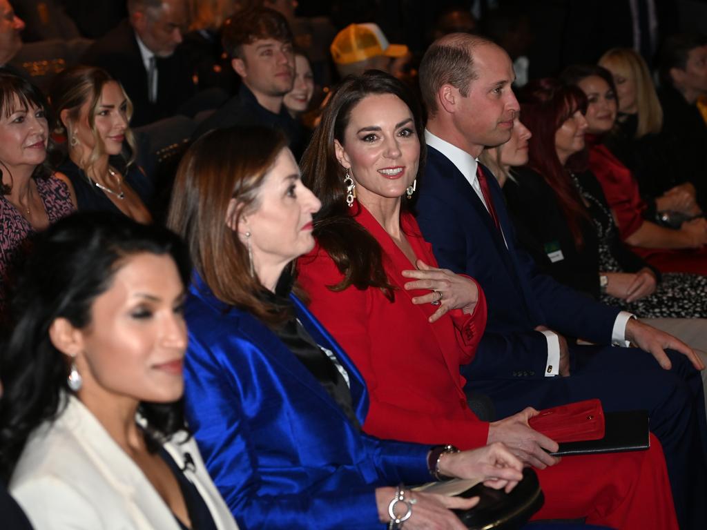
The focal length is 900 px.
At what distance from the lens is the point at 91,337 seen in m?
1.43

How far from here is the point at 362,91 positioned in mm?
2410

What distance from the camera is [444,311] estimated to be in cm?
235

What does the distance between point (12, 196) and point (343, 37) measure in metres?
3.10

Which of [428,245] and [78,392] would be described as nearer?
[78,392]

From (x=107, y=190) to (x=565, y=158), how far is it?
195cm

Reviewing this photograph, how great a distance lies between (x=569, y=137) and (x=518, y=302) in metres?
1.22

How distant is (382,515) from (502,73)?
66.3 inches

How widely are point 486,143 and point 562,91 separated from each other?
1002 mm

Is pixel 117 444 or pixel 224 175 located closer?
pixel 117 444

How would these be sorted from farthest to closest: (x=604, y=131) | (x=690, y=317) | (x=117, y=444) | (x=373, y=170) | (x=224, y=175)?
(x=604, y=131), (x=690, y=317), (x=373, y=170), (x=224, y=175), (x=117, y=444)

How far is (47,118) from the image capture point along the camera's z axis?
3258mm

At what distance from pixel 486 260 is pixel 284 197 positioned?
1.09m

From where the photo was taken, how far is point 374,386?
6.96 feet

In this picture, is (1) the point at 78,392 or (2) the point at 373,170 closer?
(1) the point at 78,392

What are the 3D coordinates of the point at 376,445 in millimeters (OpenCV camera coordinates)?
(51, 401, 1991)

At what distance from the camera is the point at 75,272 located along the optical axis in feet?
4.62

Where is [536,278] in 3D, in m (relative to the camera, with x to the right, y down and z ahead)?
(0.63, 0.05, 3.09)

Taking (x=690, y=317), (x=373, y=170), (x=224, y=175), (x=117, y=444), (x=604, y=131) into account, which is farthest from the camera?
(x=604, y=131)

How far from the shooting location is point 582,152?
13.0 feet

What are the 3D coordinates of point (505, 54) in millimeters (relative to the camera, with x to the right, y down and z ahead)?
(503, -697, 2967)

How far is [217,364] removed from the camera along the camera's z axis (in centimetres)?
170

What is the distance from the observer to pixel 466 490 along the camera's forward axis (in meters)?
1.84
